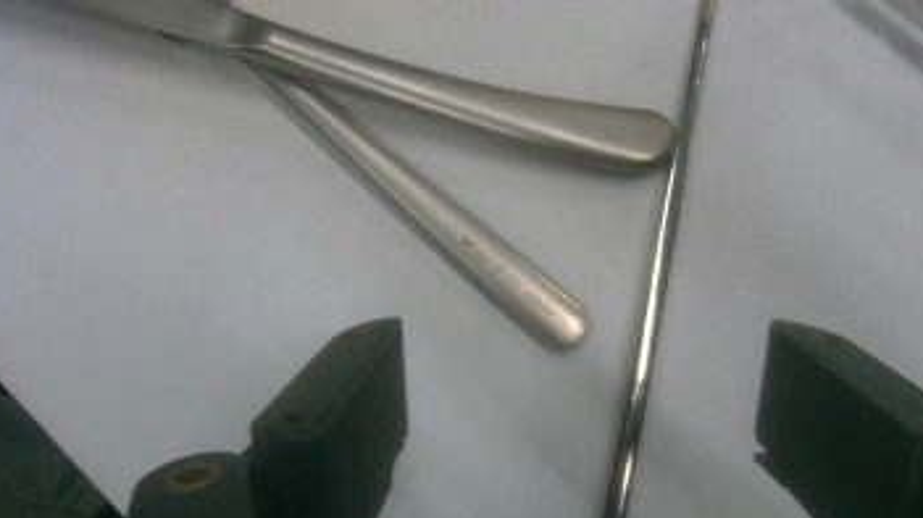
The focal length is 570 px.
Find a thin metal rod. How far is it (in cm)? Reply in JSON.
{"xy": [614, 514], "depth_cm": 13.7}
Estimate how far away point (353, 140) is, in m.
0.151
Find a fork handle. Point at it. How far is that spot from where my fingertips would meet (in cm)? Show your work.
Where the fingertips would meet: at (575, 348), depth ≈ 11.2 cm
Fork handle: at (619, 138), depth ≈ 15.1 cm
Ahead = object depth - fingertip depth = 15.1 - 11.2 = 3.9 cm
Right of the fingertips ≈ 1.5 cm
Down from the fingertips ≈ -5.3 cm
Total distance = √(ahead² + right² + down²) = √(3.9² + 1.5² + (-5.3)²) = 6.7 cm
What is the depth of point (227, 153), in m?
0.152
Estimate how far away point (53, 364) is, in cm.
14.0
